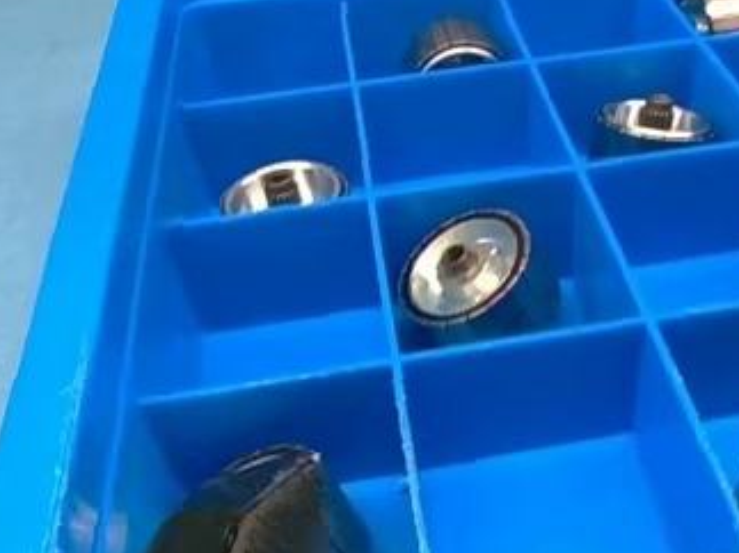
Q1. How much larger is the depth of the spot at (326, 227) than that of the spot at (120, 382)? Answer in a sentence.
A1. Behind the spot at (120, 382), at a greater camera distance, sits the spot at (326, 227), by 5.5 cm.

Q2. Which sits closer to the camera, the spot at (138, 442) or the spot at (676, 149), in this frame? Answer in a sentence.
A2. Of the spot at (138, 442) and the spot at (676, 149), the camera is closer to the spot at (138, 442).

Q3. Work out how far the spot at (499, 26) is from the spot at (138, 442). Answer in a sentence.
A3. The straight-line distance between the spot at (499, 26) and the spot at (138, 442) is 19.2 cm.

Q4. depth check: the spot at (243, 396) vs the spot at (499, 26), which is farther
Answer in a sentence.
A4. In terms of distance to the camera, between the spot at (243, 396) and the spot at (499, 26) the larger belongs to the spot at (499, 26).

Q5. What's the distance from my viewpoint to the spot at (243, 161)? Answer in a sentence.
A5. Measured from the camera, the spot at (243, 161) is 26.9 cm away.

